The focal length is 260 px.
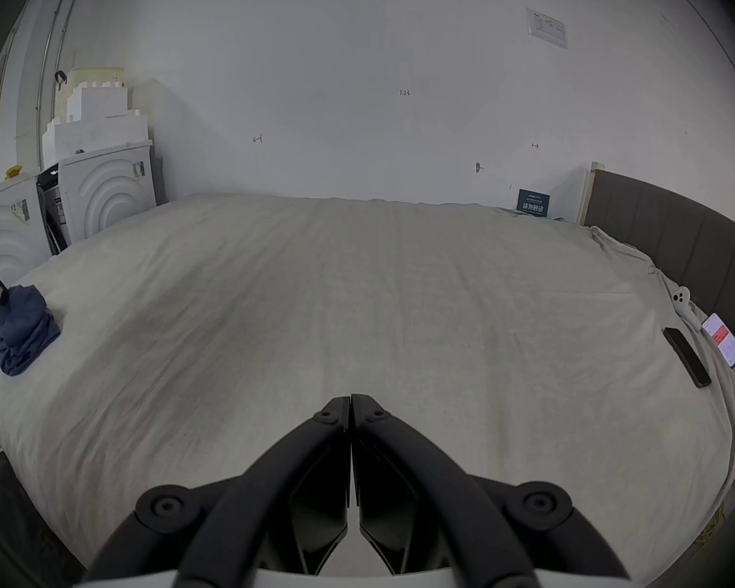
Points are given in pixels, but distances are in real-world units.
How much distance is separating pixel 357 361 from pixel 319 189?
980mm

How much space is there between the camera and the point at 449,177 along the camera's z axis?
1.007 metres

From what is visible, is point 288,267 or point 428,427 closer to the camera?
point 428,427

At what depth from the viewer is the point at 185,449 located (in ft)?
0.515

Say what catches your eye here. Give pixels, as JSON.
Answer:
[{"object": "shirt", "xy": [20, 329]}, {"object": "dark headboard", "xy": [678, 237]}]

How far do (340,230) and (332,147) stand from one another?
59.3 cm

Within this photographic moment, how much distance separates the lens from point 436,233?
0.627 metres

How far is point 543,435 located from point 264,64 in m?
1.402

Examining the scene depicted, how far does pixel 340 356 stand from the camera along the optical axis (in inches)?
10.58

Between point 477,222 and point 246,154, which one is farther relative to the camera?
point 246,154

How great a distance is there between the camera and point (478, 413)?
0.216 meters

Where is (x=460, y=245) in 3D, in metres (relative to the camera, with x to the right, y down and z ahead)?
(0.210, -0.108, 0.561)

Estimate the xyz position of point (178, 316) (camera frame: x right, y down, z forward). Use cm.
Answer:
(-25.4, 3.3, 29.2)

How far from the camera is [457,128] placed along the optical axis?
89.9 centimetres

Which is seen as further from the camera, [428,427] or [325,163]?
[325,163]

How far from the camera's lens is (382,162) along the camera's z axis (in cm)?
99.7

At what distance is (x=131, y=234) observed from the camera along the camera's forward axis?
0.554 metres

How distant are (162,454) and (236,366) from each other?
0.387 feet
